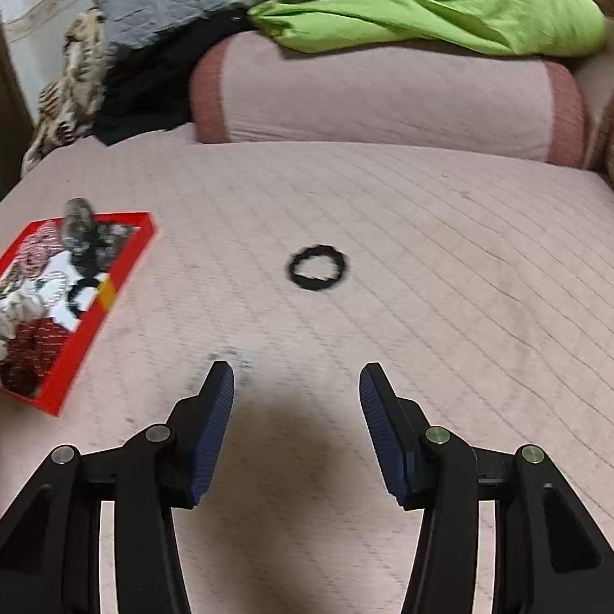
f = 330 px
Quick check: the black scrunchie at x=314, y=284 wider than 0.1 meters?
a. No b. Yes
a. No
